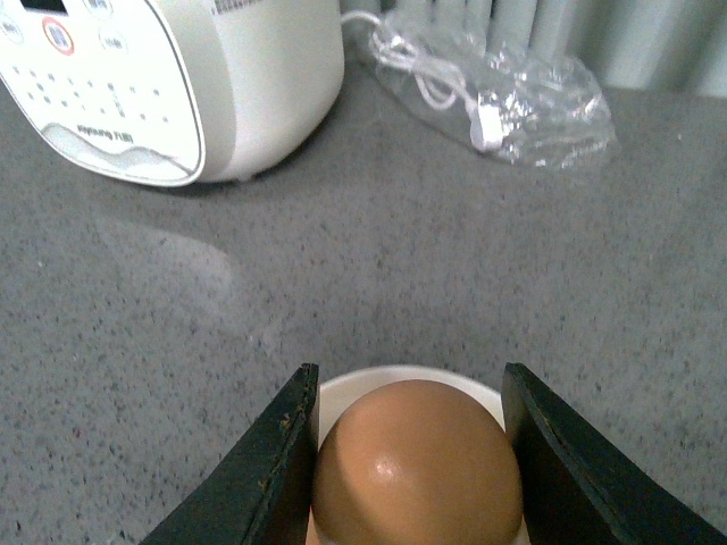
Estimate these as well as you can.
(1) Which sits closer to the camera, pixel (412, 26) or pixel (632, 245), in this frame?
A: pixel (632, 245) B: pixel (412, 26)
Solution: A: pixel (632, 245)
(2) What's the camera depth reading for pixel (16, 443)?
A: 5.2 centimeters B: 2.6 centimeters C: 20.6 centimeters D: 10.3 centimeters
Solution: C: 20.6 centimeters
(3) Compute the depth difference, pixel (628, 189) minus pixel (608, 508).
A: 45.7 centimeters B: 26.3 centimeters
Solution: B: 26.3 centimeters
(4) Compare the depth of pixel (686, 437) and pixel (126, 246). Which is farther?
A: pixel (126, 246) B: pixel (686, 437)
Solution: A: pixel (126, 246)
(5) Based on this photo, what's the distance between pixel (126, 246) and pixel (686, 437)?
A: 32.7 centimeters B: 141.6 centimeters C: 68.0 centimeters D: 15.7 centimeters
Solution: A: 32.7 centimeters
